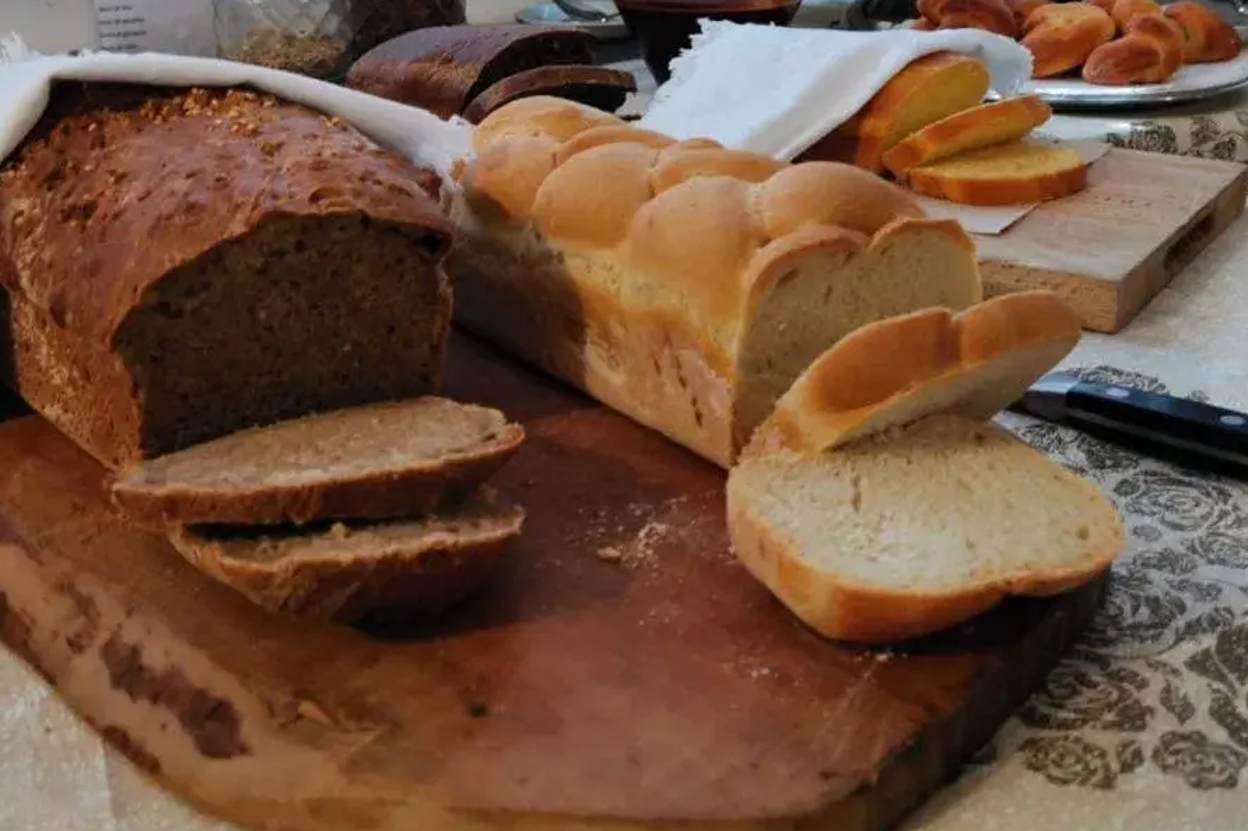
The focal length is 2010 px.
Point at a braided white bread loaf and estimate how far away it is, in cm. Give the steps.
Position in the image: (683, 263)
Opposite edges: (461, 235), (975, 300)
Size in the image = √((975 − 461)² + (300 − 235)²) = 518 px
True size ≈ 17.0 cm
Depth = focal length × true size / size in the image = 2010 × 17.0 / 518 = 66.0 cm
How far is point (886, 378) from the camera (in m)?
0.596
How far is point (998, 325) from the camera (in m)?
0.605
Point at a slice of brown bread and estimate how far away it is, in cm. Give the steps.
Position in the image: (325, 466)
Opposite edges: (114, 498), (521, 437)
Size in the image = √((521 − 114)² + (498 − 437)²) = 412 px
True size ≈ 11.8 cm
Depth = focal length × true size / size in the image = 2010 × 11.8 / 412 = 57.6 cm
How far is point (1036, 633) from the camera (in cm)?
54.8
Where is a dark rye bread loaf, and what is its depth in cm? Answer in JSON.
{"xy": [206, 267], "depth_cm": 60.8}
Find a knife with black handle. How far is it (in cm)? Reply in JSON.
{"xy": [1227, 442], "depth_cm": 64.8}
